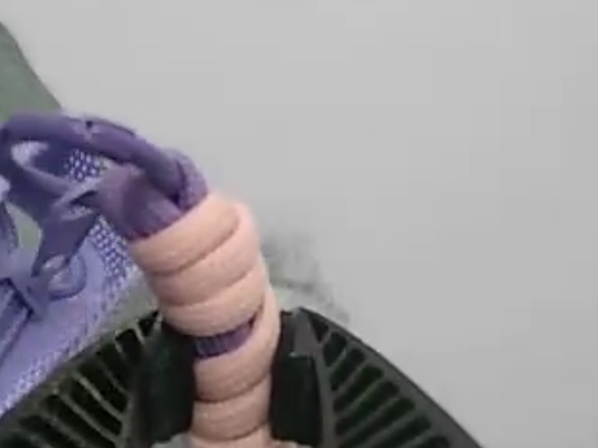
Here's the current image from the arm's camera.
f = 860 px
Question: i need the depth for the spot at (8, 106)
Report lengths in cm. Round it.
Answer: The camera is 49 centimetres from the spot at (8, 106).

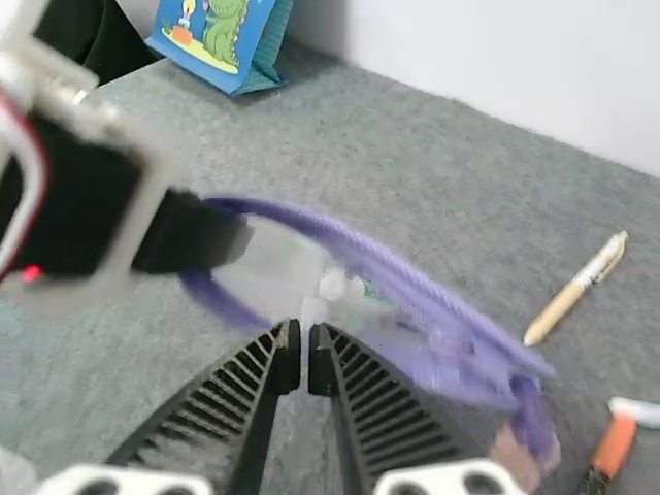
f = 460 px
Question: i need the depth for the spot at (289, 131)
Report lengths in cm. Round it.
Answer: The camera is 50 centimetres from the spot at (289, 131).

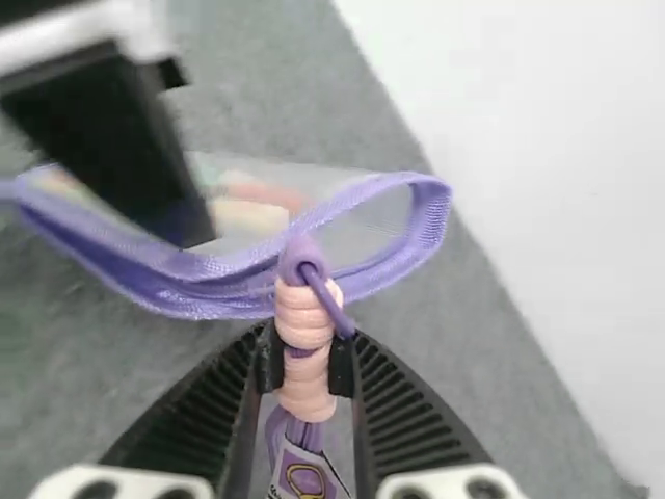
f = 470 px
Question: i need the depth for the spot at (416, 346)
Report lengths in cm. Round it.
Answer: The camera is 43 centimetres from the spot at (416, 346).

